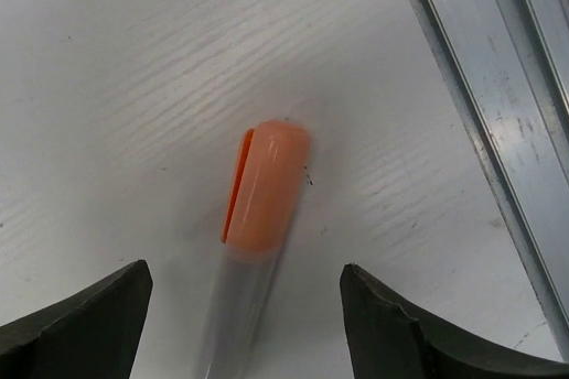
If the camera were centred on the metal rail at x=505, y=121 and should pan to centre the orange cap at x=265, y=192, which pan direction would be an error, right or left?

right

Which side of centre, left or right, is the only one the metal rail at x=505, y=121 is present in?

right

